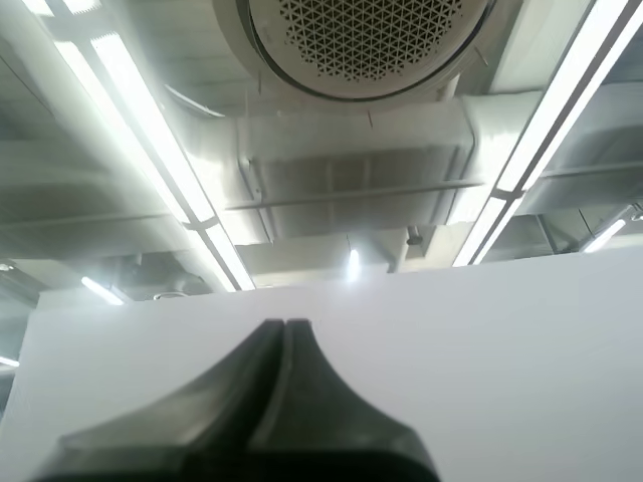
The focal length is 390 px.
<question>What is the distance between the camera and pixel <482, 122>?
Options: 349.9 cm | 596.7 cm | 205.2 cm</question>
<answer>205.2 cm</answer>
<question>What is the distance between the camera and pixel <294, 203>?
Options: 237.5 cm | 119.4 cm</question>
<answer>237.5 cm</answer>
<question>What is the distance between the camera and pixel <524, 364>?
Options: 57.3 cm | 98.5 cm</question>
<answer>57.3 cm</answer>
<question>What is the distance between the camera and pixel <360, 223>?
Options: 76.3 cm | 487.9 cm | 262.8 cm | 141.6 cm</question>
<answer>262.8 cm</answer>
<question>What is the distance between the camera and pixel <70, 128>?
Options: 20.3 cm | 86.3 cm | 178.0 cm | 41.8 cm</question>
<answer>178.0 cm</answer>
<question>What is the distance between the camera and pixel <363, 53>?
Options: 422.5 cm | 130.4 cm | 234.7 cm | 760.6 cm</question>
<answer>130.4 cm</answer>
